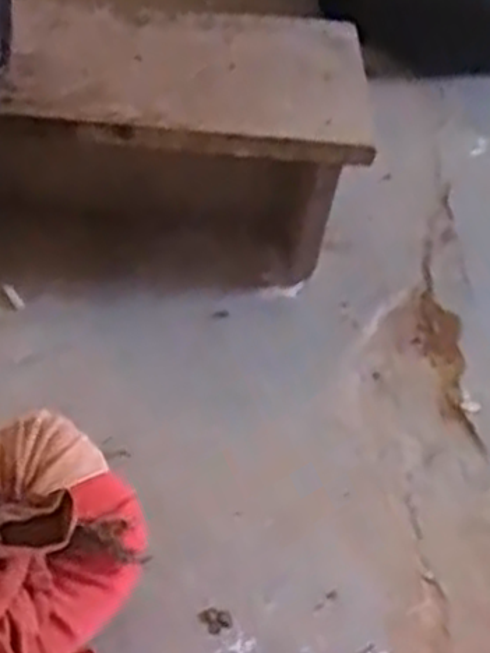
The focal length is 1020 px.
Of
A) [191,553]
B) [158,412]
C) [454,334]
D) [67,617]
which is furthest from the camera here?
[454,334]

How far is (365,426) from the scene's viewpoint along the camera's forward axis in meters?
0.825

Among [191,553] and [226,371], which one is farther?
[226,371]

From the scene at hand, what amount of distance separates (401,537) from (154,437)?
0.201 m

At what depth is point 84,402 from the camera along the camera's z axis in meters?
0.793

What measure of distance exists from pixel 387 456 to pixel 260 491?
0.112m

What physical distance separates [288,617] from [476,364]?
12.25 inches

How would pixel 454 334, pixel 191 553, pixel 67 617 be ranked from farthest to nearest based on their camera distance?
pixel 454 334
pixel 191 553
pixel 67 617

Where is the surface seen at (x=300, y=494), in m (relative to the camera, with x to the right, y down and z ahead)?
(0.042, 0.127, 0.769)

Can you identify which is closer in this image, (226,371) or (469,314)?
(226,371)

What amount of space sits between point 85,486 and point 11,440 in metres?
0.059

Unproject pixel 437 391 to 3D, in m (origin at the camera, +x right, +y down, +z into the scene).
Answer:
(0.160, 0.056, 0.871)

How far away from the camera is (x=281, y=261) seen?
0.912 metres

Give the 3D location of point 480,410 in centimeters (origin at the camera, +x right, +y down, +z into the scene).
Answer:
(19.2, 7.0, 85.3)

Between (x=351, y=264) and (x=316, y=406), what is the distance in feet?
0.604

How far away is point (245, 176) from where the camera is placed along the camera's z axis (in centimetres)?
88.4

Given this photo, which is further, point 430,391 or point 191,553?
point 430,391

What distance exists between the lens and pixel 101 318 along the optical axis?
2.855 feet

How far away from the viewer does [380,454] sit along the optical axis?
31.81 inches

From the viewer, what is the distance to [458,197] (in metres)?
1.060

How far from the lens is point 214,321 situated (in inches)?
34.71

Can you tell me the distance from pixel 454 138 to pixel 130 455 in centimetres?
55.9

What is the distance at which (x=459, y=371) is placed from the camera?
0.882 m
